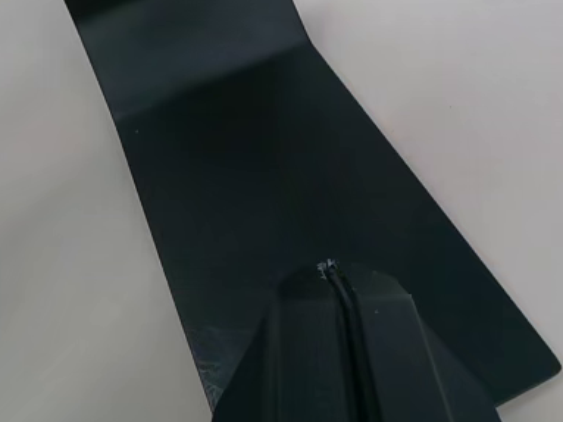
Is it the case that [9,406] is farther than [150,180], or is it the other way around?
[150,180]

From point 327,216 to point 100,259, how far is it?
0.152 ft

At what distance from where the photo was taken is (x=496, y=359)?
97mm

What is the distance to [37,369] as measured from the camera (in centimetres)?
10.4

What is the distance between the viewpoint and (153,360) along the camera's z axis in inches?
4.02

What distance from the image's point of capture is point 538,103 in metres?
0.129

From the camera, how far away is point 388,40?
0.145 meters

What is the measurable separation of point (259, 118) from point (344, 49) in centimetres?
3.2

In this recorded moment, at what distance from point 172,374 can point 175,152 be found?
0.049m

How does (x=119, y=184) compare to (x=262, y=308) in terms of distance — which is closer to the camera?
(x=262, y=308)

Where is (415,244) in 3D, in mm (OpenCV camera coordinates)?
(25, 7, 111)

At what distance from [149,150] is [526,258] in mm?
81

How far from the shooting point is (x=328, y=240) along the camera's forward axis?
4.41 inches

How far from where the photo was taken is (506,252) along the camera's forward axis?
0.109 m

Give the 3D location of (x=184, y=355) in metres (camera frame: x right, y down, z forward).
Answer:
(-0.017, 0.026, 0.102)

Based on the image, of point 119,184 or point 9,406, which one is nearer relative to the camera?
point 9,406

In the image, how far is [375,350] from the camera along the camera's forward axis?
6.7 cm

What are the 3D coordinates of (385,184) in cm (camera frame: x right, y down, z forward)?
(2.1, -0.5, 11.9)

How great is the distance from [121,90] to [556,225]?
0.324 ft

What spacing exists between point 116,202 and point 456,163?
0.238ft

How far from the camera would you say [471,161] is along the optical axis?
12.2cm
